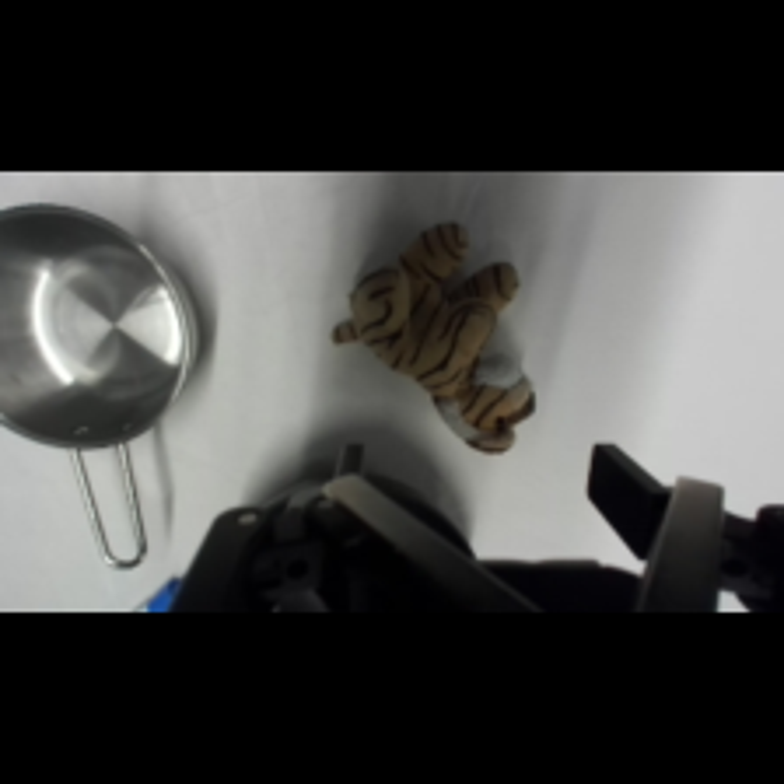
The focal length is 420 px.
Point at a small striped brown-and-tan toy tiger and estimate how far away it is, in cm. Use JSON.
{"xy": [439, 334], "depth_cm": 23.3}
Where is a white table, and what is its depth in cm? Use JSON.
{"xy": [666, 281], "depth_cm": 29.5}
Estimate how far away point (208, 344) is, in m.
0.286
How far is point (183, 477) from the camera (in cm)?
30.7
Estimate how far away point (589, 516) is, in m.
0.335
